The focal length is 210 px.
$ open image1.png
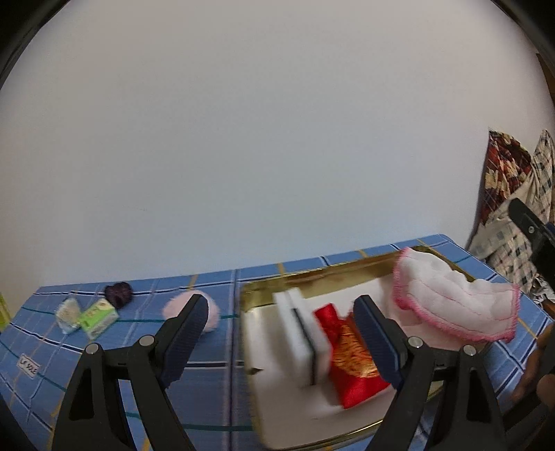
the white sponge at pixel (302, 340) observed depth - 161mm
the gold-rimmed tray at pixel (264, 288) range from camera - 272mm
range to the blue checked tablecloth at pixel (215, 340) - 238mm
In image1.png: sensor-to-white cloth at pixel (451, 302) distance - 177mm
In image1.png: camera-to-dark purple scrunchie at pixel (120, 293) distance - 294mm
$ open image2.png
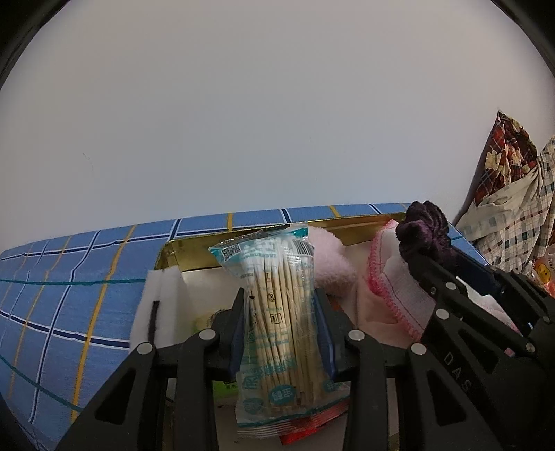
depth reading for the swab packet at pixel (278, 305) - 115mm
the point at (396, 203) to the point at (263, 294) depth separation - 267mm
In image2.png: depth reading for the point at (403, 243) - 140mm
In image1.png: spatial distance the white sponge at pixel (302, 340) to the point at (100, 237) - 432mm
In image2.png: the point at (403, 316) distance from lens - 141mm
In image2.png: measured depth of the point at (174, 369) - 64mm
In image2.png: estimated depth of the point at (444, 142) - 307mm
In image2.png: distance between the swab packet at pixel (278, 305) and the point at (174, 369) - 66mm
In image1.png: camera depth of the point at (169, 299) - 318mm
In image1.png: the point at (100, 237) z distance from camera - 326mm
